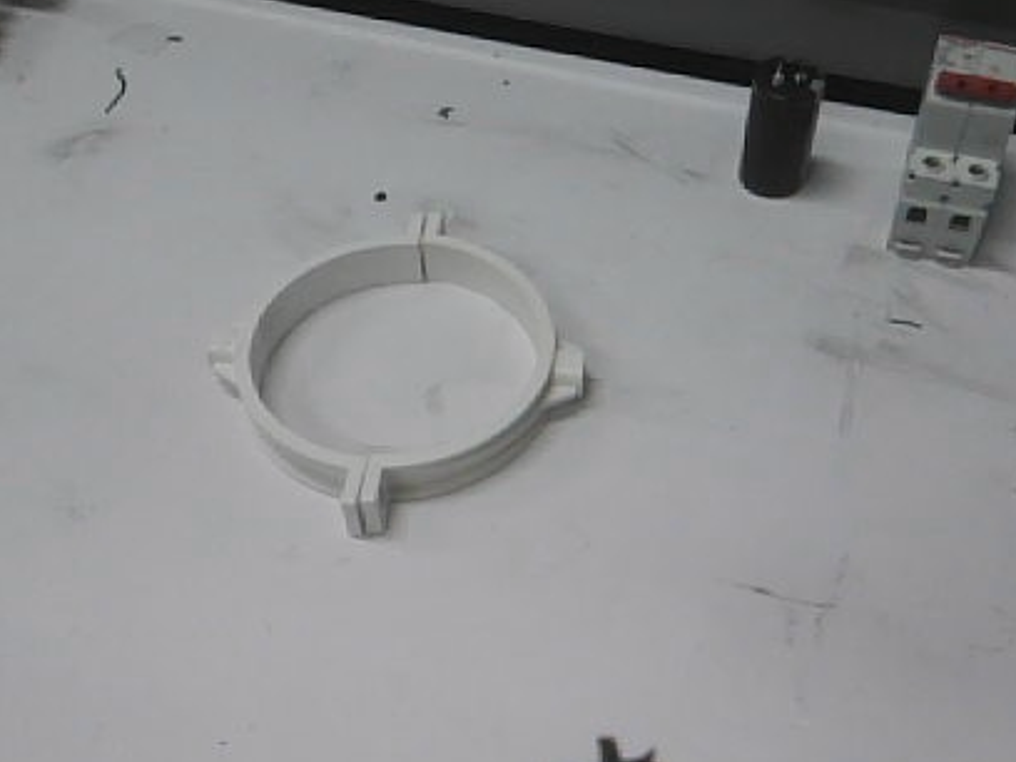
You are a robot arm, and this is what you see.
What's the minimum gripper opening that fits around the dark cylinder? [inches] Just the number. 1.1
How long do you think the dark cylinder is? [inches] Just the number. 2.2
